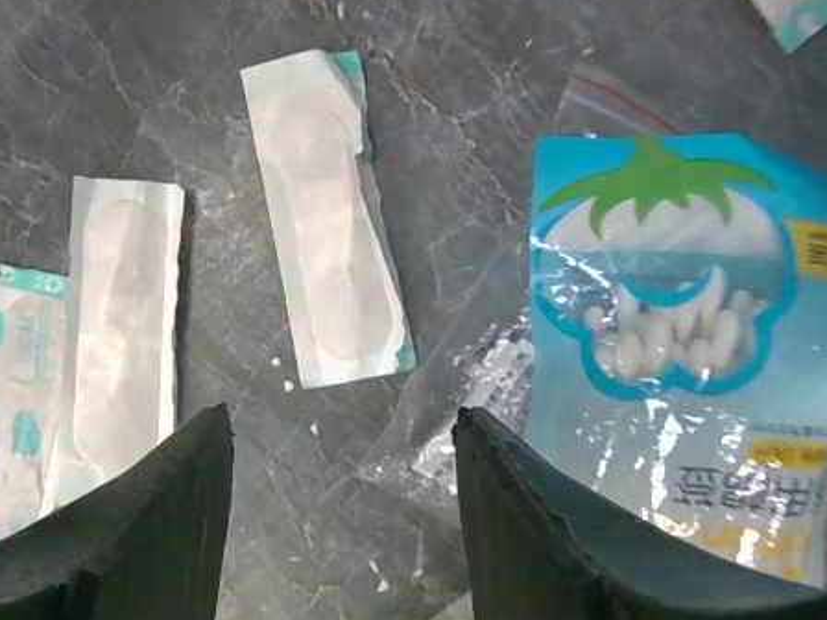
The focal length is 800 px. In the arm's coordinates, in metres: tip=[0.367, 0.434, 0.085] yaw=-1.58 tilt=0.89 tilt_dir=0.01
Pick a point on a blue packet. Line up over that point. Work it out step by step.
Blue packet: at (709, 251)
Spot straight below the gripper: (350, 394)
Offset right in the image: about 0.084 m
Offset up in the image: about 0.036 m
Image right, in the arm's axes = (cos(yaw), sin(yaw)) = (cos(-1.58), sin(-1.58)) = (-0.009, -1.000)
Image up, in the arm's axes = (-sin(yaw), cos(yaw)) = (1.000, -0.009)
Move = offset right * image right + offset up * image up = 0.084 * (-0.009, -1.000) + 0.036 * (1.000, -0.009) = (0.035, -0.084) m
New position = tip + move = (0.367, 0.434) + (0.035, -0.084) = (0.402, 0.350) m
Length of the move = sqrt(0.035^2 + (-0.084)^2) = 0.091 m
Lined up already (within 0.02 m)? 0.091 >= 0.02, so no
